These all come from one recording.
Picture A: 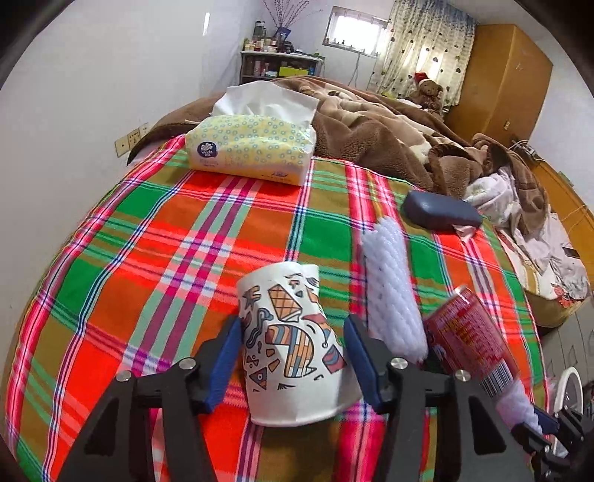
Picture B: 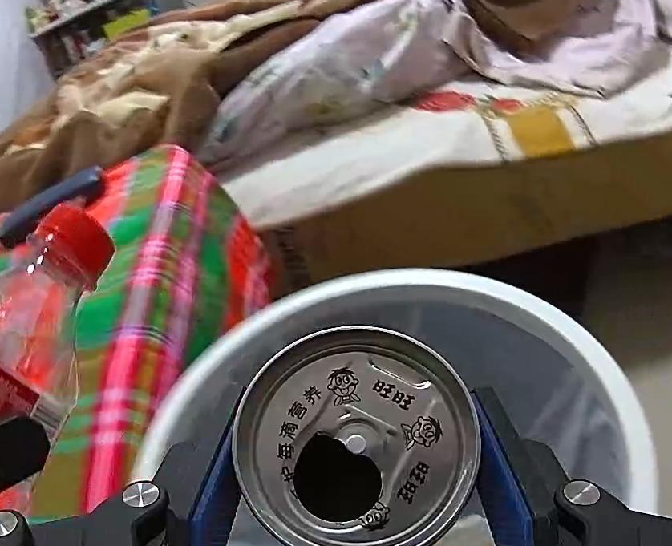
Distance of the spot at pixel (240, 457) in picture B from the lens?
90mm from the camera.
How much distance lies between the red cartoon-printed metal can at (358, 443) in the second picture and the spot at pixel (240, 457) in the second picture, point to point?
Best guess: 23mm.
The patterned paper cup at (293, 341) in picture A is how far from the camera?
Its depth is about 99mm.
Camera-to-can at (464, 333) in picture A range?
It's 110mm away.
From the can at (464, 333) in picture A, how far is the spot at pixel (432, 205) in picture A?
It's about 174mm.
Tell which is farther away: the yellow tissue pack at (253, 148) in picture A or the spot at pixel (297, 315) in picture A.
I'd go with the yellow tissue pack at (253, 148) in picture A.
